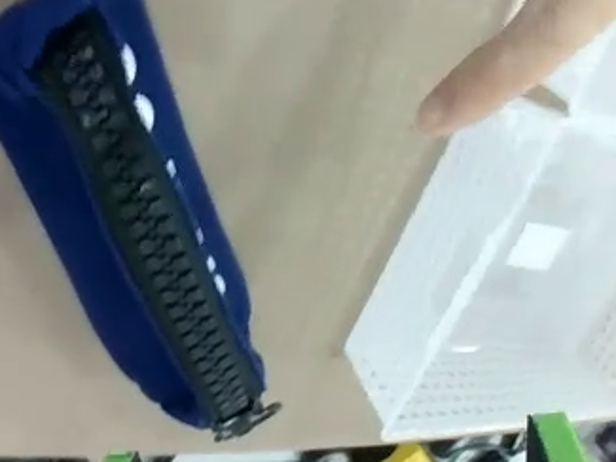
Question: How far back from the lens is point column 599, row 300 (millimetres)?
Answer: Roughly 560 millimetres

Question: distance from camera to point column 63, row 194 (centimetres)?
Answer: Roughly 27.8 centimetres

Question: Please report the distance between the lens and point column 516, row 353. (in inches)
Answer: Roughly 21.1 inches

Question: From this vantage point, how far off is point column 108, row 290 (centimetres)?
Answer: Roughly 30.6 centimetres

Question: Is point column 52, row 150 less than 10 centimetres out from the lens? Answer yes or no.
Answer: No

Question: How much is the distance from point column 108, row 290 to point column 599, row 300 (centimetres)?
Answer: Roughly 42.9 centimetres

